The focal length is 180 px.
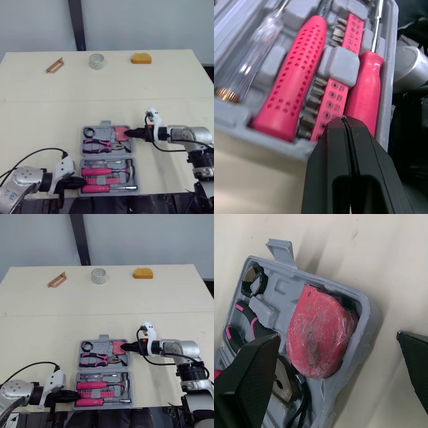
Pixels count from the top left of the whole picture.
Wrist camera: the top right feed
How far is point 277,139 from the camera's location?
9.3 cm

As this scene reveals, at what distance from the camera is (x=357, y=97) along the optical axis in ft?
0.392

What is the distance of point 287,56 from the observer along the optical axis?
115mm

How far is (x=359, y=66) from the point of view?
0.138m

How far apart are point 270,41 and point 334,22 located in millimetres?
65

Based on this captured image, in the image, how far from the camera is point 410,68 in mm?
273

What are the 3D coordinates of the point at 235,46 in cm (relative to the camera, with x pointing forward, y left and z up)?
(10.8, 5.1, 3.6)

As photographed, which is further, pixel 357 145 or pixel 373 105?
pixel 373 105

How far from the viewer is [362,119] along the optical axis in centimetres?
11.2

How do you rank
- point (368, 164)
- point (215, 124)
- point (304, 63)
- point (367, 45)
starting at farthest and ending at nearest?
1. point (367, 45)
2. point (304, 63)
3. point (215, 124)
4. point (368, 164)

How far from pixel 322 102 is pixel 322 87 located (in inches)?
0.56

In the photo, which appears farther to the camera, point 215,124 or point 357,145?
point 215,124

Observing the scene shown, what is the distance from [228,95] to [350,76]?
0.250ft

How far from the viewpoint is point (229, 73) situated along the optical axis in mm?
105

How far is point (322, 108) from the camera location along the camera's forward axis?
0.358 ft

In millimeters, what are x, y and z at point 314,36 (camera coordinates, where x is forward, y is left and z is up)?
(121, 4, 49)

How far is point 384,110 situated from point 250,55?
0.316 feet

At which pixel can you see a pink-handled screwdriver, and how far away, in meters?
(365, 94), 0.120 meters
